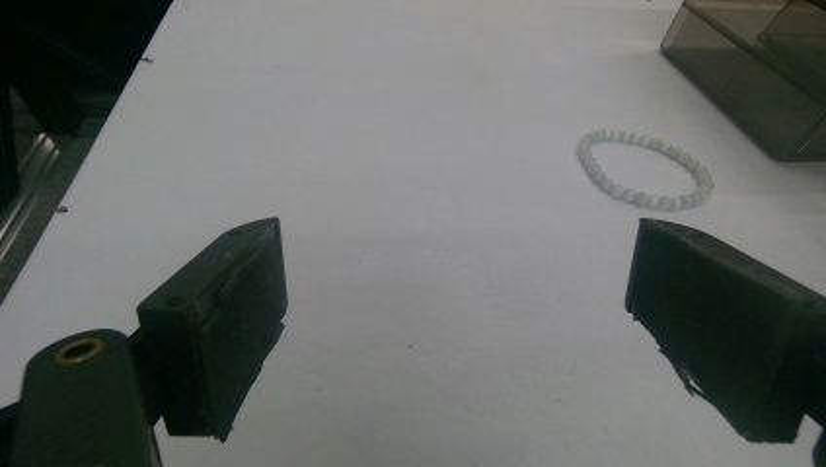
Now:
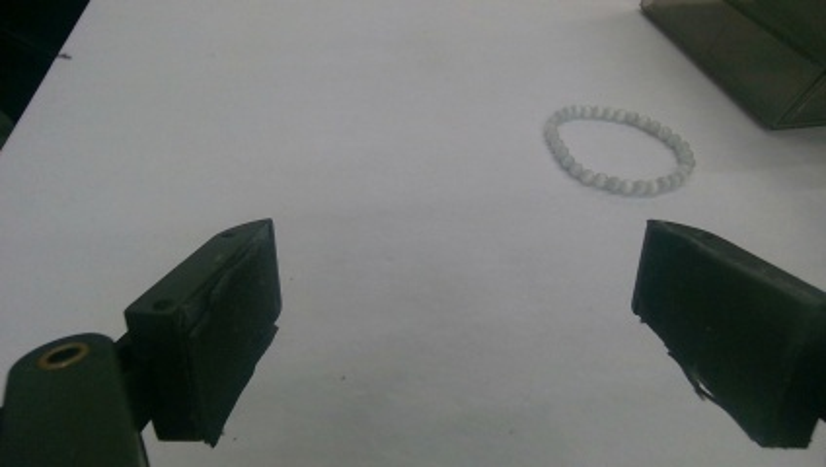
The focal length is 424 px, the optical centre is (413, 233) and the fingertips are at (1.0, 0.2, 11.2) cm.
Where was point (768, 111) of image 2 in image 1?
[778, 145]
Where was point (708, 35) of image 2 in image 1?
[722, 76]
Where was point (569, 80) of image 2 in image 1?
[599, 107]
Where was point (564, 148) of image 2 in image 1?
[596, 165]
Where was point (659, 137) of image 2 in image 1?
[680, 161]
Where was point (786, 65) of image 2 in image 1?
[794, 105]
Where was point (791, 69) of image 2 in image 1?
[798, 110]
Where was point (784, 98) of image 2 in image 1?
[791, 134]
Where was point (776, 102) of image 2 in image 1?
[784, 137]
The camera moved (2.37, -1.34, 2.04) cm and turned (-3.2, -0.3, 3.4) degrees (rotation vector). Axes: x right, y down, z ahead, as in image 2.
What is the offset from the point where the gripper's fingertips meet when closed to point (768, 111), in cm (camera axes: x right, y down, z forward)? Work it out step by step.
In image 1: (778, 145)
Lens distortion: small
Without the rotation = (778, 145) rotated by (3.2, 0.3, -3.4) degrees = (781, 97)
Parallax in y = 97 - 111 = -14 px
Pixels from centre = 97 - 233 = -136 px
Depth = (focal length * move down - pixels from centre * move ahead) / parallax = (424 * (-1.34) - (-136) * 2.04) / (-14) = (-568.16 - (-277.44)) / (-14) = -290.72 / (-14) = 20.8 cm
Right of the camera ~ 17.6 cm
Down from the camera ~ -6.1 cm
From the fingertips = (right, down, depth) - fingertips = (17.6, -6.1, 20.8) - (1.0, 0.2, 11.2) = (16.6, -6.3, 9.6) cm
Would closing now pinch that exact spot? no
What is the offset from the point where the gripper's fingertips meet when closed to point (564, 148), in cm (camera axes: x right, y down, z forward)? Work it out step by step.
In image 1: (596, 165)
Lens distortion: small
Without the rotation = (596, 165) rotated by (3.2, 0.3, -3.4) degrees = (596, 129)
Parallax in x = 596 - 564 = 32 px
Pixels from centre = 596 - 413 = 183 px
Depth = (focal length * move right - pixels from centre * move ahead) / parallax = (424 * 2.37 - 183 * 2.04) / 32 = (1004.88 - 373.32) / 32 = 631.56 / 32 = 19.7 cm
Right of the camera = (x - centre x) * depth / focal length = (564 - 413) * 19.7 / 424 = 7.0 cm
Down from the camera = (y - centre y) * depth / focal length = (148 - 233) * 19.7 / 424 = -3.9 cm
From the fingertips = (right, down, depth) - fingertips = (7.0, -3.9, 19.7) - (1.0, 0.2, 11.2) = (6.0, -4.1, 8.5) cm
Would closing now pinch that exact spot? no
